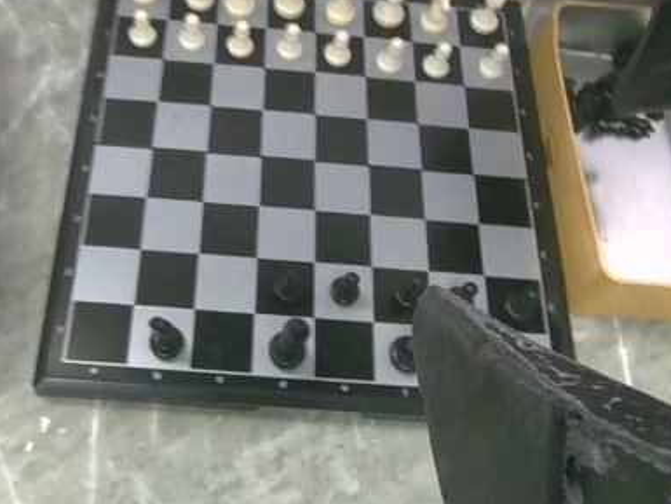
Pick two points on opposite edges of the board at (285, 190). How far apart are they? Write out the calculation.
Actual size ≈ 27.9 cm
Edge pixels: (67, 178), (549, 206)
Apparent size = √((549 − 67)² + (206 − 178)²) = 483 px
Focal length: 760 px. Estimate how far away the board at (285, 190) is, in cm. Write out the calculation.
Distance from the camera = focal length × actual size ÷ apparent size = 760 × 27.9 ÷ 483 = 43.9 cm
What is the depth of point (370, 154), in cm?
44.5
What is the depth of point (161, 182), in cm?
42.8
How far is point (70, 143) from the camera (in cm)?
45.3
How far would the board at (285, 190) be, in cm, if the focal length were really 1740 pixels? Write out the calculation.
Distance from the camera = focal length × actual size ÷ apparent size = 1740 × 27.9 ÷ 483 = 100.5 cm
